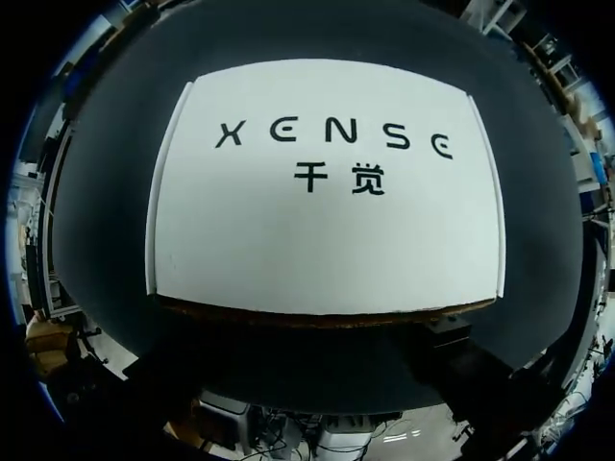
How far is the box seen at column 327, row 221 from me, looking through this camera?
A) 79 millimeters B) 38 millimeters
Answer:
A
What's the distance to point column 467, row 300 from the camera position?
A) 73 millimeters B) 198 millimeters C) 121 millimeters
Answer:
A
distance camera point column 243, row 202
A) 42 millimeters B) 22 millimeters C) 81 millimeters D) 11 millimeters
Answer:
C
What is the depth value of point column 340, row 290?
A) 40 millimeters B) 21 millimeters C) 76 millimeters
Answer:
C
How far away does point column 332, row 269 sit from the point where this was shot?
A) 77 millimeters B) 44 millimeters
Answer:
A
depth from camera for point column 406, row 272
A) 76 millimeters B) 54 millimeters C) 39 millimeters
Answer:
A
